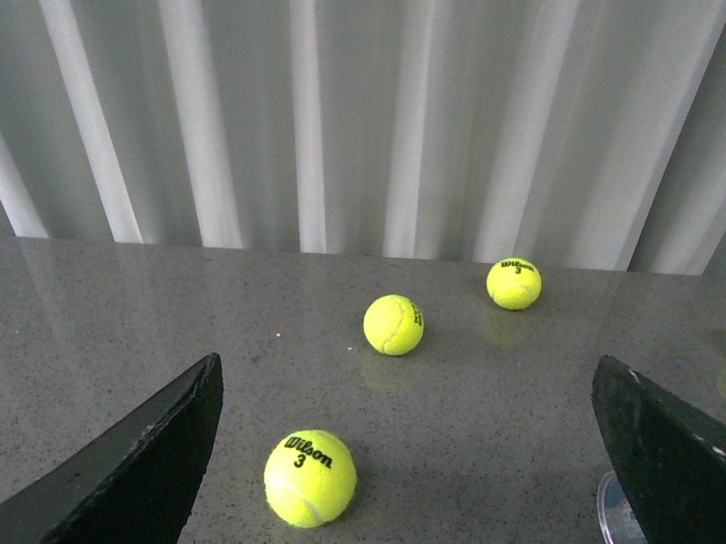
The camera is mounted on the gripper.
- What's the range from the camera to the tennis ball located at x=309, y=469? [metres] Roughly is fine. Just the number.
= 0.32
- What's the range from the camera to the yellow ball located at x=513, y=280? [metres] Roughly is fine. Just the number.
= 0.58
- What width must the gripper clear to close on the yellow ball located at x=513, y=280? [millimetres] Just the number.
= 66
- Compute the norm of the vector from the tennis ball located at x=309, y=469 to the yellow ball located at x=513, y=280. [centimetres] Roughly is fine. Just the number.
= 37
